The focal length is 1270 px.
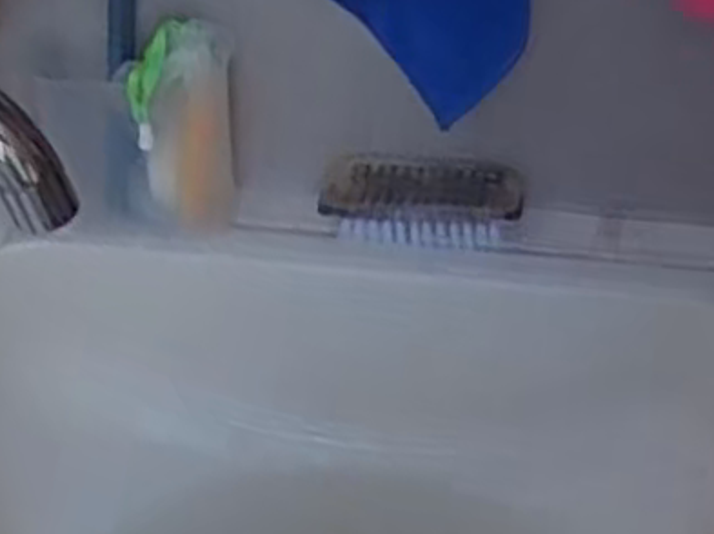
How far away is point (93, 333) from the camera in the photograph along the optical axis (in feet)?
2.715

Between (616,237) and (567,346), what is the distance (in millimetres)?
81

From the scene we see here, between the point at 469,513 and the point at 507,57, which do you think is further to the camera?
the point at 469,513

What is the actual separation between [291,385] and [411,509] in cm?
12.0

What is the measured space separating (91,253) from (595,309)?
313 mm

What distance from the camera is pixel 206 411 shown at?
2.792 ft

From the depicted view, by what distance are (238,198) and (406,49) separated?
153mm

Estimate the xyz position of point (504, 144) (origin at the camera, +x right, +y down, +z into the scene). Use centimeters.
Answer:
(9.6, -7.9, 82.7)

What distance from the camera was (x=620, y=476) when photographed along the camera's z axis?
0.824 m

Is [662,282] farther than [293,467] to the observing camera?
No

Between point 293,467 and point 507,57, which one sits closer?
point 507,57

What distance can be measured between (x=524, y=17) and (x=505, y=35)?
0.016 meters

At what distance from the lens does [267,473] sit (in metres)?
0.864

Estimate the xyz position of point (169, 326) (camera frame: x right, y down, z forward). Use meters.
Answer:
(-0.119, 0.039, 0.827)

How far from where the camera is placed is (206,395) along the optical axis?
84.6 cm

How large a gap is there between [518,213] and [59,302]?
0.294 meters

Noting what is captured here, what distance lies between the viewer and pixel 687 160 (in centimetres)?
85.3

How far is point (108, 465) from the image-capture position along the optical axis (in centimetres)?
86.0

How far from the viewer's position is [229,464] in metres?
0.862

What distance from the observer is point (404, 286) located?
79.5 centimetres

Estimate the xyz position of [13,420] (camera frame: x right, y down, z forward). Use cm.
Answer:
(-22.3, 10.1, 84.4)
